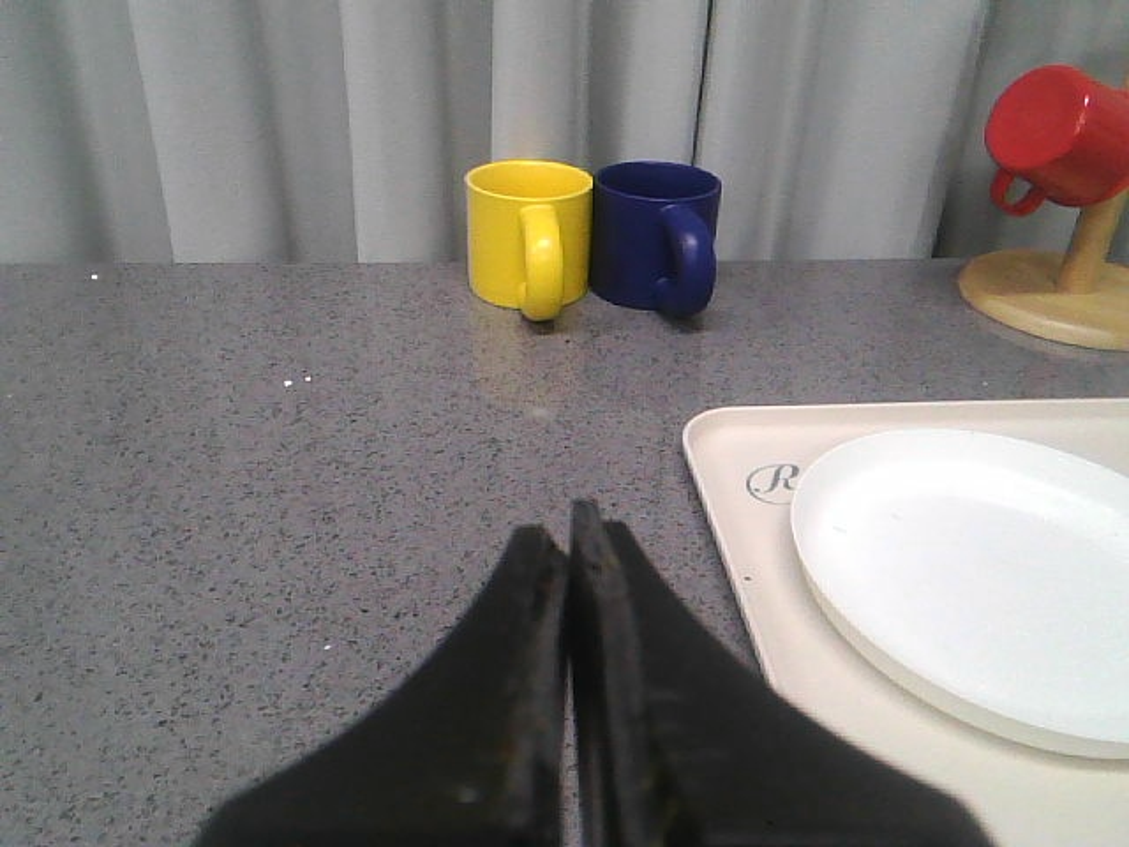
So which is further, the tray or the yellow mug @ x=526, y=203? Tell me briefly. The yellow mug, by depth.
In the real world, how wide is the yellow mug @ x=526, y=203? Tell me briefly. Looks like 0.083 meters.
